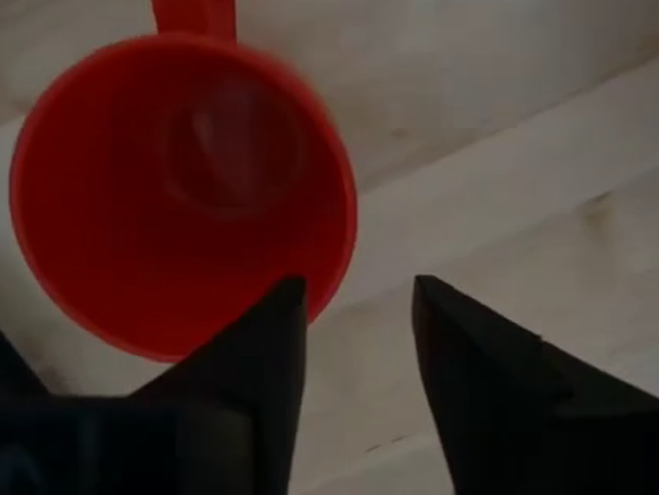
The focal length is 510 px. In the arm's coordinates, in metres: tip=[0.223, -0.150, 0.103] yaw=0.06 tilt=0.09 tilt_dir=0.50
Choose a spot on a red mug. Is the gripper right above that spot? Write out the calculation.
Red mug: pixel (231, 146)
Going straight down, the gripper lands at: (320, 177)
Offset right in the image: about -0.035 m
Offset up in the image: about 0.018 m
Image right, in the arm's axes = (cos(yaw), sin(yaw)) = (cos(0.06), sin(0.06)) = (0.998, 0.060)
Image up, in the arm's axes = (-sin(yaw), cos(yaw)) = (-0.060, 0.998)
Move = offset right * image right + offset up * image up = -0.035 * (0.998, 0.060) + 0.018 * (-0.060, 0.998) = (-0.036, 0.016) m
Target = tip + move = (0.223, -0.150) + (-0.036, 0.016) = (0.187, -0.134) m
Distance to move = sqrt((-0.036)^2 + 0.016^2) = 0.039 m
Lined up (within 0.02 m)? 0.039 >= 0.02, so no
